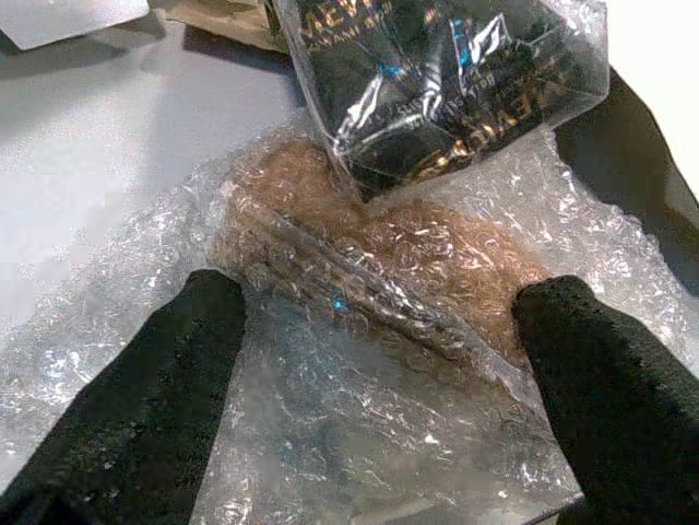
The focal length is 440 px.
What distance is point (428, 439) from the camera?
9.6 cm

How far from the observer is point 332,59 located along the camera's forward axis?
8.5 centimetres

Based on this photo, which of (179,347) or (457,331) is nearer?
(179,347)

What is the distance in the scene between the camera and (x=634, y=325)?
74mm

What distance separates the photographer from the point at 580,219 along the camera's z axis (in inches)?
4.79

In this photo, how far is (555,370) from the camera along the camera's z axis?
0.084m

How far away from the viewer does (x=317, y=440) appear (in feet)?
0.310

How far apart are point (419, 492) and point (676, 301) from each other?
0.087 metres

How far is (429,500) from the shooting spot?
0.323 ft

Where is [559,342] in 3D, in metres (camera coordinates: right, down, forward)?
(0.039, 0.016, 0.082)

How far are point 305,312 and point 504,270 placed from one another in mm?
44

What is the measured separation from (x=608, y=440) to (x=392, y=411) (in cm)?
4.1

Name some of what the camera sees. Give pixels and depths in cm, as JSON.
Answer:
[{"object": "black shiny snack wrapper", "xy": [437, 76], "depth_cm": 8.3}]

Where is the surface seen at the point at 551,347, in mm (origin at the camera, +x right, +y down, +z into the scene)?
(39, 17, 85)

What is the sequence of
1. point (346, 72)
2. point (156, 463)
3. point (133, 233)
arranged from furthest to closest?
1. point (133, 233)
2. point (346, 72)
3. point (156, 463)

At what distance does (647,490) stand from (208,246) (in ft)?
0.299

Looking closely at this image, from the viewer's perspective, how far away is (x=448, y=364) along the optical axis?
0.091 meters
